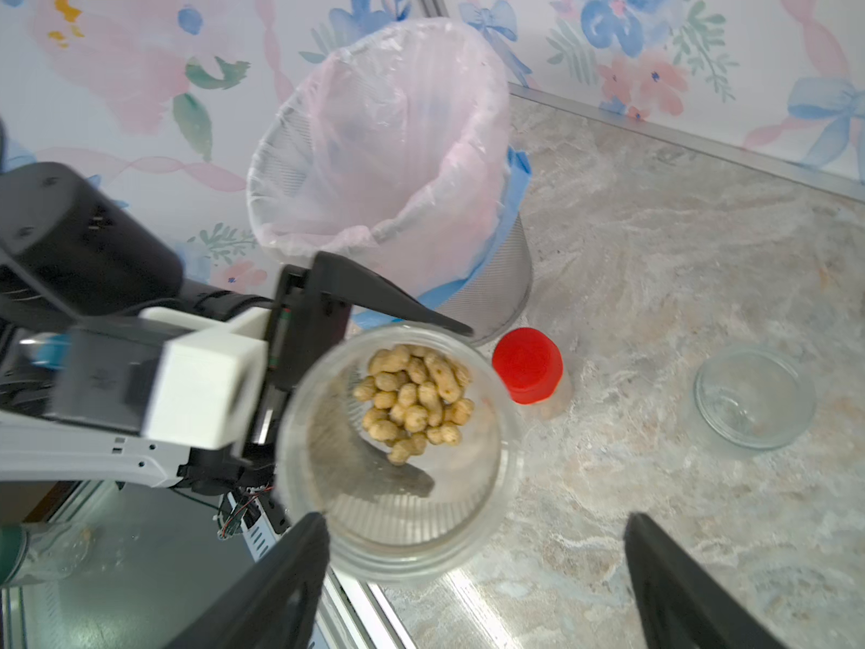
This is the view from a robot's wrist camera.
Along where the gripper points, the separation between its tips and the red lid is twenty-five centimetres.
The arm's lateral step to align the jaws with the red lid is four centimetres to the right.
